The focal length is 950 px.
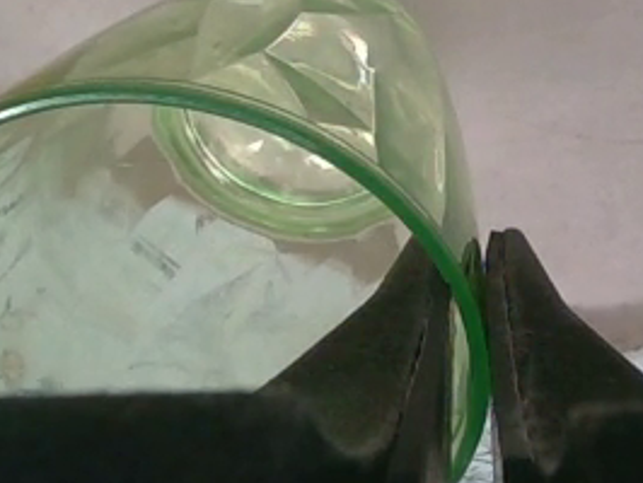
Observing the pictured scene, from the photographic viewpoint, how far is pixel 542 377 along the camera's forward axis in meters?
0.087

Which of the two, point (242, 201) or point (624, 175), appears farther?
point (624, 175)

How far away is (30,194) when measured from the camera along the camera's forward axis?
0.168 m

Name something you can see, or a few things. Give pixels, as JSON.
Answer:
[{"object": "green glass", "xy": [168, 249]}]

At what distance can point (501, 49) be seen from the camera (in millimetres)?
230

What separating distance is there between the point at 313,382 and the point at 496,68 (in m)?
0.161

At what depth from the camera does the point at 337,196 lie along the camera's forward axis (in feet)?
0.668

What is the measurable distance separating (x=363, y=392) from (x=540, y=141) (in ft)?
0.552

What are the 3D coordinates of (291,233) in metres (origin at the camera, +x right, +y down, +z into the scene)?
(-0.006, -0.002, 0.202)

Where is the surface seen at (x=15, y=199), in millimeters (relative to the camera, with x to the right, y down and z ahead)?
(-49, -7, 165)

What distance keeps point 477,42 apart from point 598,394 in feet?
0.531

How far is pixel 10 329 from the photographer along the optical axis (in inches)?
6.44

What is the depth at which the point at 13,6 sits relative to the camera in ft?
0.827

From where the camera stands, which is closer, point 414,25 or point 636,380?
point 636,380

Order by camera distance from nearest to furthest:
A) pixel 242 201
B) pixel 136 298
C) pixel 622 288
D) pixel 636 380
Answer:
pixel 636 380 < pixel 136 298 < pixel 242 201 < pixel 622 288

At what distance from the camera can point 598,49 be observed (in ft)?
0.737

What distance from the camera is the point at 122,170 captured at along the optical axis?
0.613ft

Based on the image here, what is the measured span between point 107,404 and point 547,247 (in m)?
0.228
